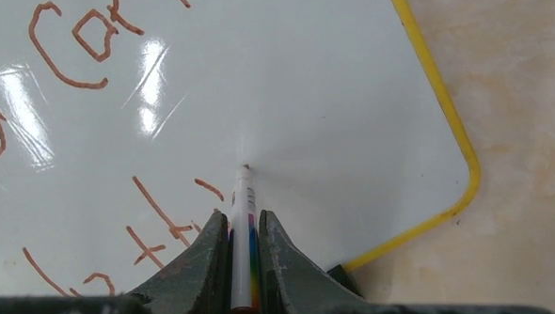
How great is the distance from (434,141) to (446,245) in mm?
77

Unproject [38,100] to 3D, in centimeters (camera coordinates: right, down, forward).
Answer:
(-12.1, -2.9, 20.0)

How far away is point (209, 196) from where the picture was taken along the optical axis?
222mm

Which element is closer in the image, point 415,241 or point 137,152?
point 137,152

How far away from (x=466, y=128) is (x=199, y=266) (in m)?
0.243

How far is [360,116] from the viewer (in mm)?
210

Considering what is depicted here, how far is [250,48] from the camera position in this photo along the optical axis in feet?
0.646

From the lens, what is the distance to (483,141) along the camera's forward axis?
273 mm

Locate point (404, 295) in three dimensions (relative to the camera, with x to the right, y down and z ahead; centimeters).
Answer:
(7.7, 8.5, 24.9)

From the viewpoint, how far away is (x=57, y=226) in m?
0.223

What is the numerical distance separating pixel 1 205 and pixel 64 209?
3.5cm

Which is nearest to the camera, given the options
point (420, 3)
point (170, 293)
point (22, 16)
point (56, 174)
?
point (170, 293)

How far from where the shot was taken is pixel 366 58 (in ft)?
0.657

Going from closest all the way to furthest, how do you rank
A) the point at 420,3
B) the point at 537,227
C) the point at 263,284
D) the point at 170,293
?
the point at 170,293 < the point at 263,284 < the point at 537,227 < the point at 420,3

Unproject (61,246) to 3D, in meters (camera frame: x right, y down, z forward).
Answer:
(-0.125, 0.052, 0.227)

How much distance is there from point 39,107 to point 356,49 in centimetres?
16.2

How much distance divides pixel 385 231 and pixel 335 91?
0.086 meters

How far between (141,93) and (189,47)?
34 millimetres

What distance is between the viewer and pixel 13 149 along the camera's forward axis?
207mm

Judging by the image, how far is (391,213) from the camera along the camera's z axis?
9.01 inches

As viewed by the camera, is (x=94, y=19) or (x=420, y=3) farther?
(x=420, y=3)

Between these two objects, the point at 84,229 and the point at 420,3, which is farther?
the point at 420,3

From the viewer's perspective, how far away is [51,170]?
21.2 centimetres
